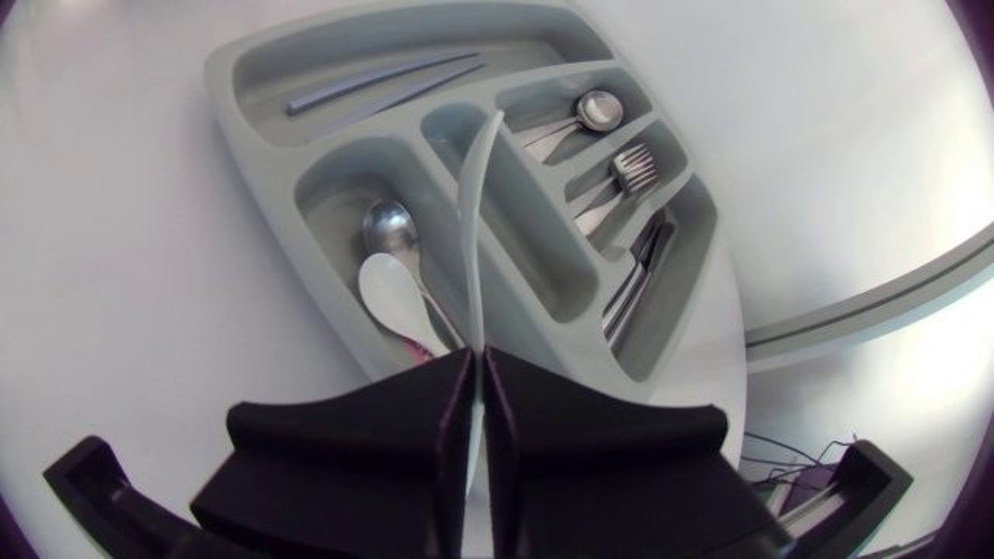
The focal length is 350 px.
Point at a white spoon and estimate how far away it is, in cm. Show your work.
Pixel: (395, 298)
Opposite edges: (371, 255), (416, 344)
Span in the image = √((416 - 371)² + (344 - 255)²) = 100 px
Actual span ≈ 4.5 cm
Distance = focal length · actual span / span in the image = 350 · 4.5 / 100 = 15.8 cm
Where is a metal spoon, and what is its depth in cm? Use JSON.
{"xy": [389, 230], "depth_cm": 15.8}
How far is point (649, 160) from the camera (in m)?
0.316
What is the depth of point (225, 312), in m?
0.121
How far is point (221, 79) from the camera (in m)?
0.114
